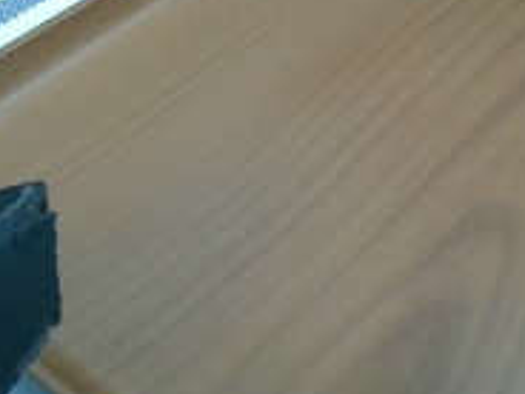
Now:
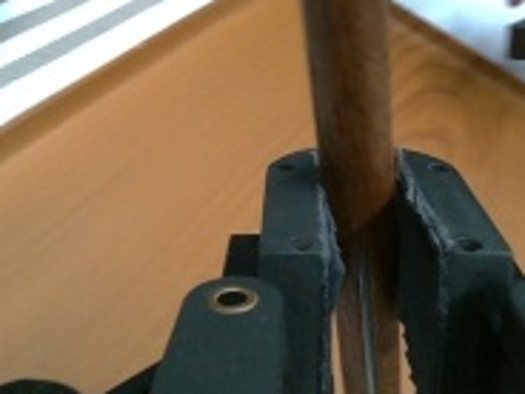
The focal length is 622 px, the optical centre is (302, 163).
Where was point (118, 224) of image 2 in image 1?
[253, 75]
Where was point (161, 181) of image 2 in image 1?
[301, 31]
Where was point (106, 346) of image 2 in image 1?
[243, 201]
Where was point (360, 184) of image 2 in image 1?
moved
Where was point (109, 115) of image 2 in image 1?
out of view
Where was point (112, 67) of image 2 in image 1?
out of view
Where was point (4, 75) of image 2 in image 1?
out of view
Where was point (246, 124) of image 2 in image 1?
out of view
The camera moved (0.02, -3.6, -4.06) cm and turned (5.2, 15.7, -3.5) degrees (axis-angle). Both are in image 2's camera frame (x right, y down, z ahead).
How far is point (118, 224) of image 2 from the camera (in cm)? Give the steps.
In image 1: (253, 75)
Lens distortion: small
Corrected for the turn = (253, 75) rotated by (-5.2, -15.7, 3.5) degrees = (79, 120)
Parallax in y = 120 − 224 = -104 px
Pixels from centre = 120 − 163 = -43 px
Depth = (focal length × move down − pixels from centre × move ahead) / parallax = (622 × (-3.6) − (-43) × (-4.06)) / (-104) = (-2239.2 − 174.58) / (-104) = -2413.78 / (-104) = 23.2 cm
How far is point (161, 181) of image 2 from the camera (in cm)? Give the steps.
In image 1: (301, 31)
Lens distortion: small
Corrected for the turn = (301, 31) rotated by (-5.2, -15.7, 3.5) degrees = (134, 80)
Parallax in y = 80 − 181 = -101 px
Pixels from centre = 80 − 163 = -83 px
Depth = (focal length × move down − pixels from centre × move ahead) / parallax = (622 × (-3.6) − (-83) × (-4.06)) / (-101) = (-2239.2 − 336.98) / (-101) = -2576.18 / (-101) = 25.5 cm
